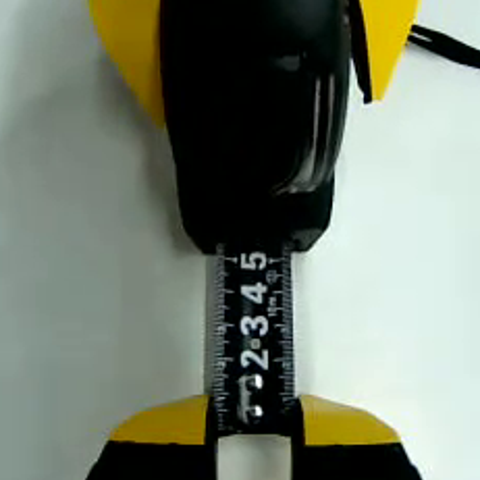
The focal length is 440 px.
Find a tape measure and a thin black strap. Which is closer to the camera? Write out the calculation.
Tape measure: at (254, 391), depth: about 11.5 cm
Thin black strap: at (424, 38), depth: about 18.3 cm
Comparison: 11.5 < 18.3
Closer: tape measure
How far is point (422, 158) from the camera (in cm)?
16.2
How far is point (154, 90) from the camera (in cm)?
12.3
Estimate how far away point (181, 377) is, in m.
0.128
